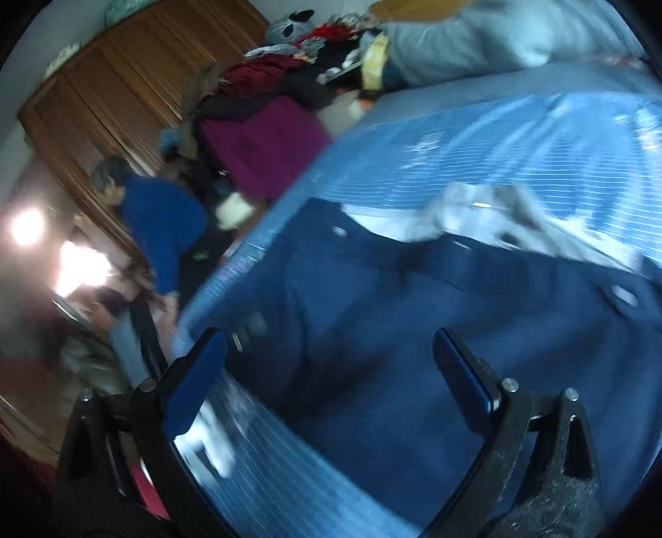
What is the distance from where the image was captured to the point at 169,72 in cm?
106.7

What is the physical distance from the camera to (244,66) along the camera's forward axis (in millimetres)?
1013

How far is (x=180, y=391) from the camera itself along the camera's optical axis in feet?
0.224

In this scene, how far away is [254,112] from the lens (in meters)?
0.991

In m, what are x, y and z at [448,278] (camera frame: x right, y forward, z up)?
(0.135, 0.255, -0.014)

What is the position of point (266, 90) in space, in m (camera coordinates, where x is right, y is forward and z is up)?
(-0.275, 0.991, 0.834)

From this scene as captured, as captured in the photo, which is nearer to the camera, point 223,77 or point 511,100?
point 511,100

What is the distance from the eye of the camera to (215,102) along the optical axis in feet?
2.911

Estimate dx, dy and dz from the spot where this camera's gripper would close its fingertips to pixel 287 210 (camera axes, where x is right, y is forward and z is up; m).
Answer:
(-0.112, 0.619, 0.201)

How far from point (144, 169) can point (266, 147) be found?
0.782m

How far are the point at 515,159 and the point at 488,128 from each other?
0.542 ft

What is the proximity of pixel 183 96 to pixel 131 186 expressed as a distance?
0.813m

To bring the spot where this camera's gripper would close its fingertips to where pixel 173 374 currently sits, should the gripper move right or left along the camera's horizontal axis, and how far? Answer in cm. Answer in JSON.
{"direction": "left", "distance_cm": 5.4}

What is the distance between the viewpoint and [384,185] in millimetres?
519

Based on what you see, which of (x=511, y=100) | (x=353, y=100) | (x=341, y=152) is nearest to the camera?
(x=511, y=100)

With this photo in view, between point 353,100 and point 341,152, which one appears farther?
point 353,100

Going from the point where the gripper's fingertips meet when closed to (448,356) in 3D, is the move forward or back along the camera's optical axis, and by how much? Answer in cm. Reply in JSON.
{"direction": "back", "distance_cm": 3.7}

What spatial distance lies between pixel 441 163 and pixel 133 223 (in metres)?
1.062

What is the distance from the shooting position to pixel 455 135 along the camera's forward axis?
48.3cm

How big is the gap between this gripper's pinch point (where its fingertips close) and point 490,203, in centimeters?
29.0

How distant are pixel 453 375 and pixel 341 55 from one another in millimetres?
1597

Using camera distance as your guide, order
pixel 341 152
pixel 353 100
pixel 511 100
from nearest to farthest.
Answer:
pixel 511 100, pixel 341 152, pixel 353 100

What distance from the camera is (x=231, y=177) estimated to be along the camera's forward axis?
1.026 m

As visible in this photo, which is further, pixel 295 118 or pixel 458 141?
pixel 295 118

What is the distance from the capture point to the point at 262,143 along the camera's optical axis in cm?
104.8

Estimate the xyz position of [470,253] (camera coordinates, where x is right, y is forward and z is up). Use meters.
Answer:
(0.164, 0.255, 0.014)

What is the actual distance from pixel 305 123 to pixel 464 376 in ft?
4.411
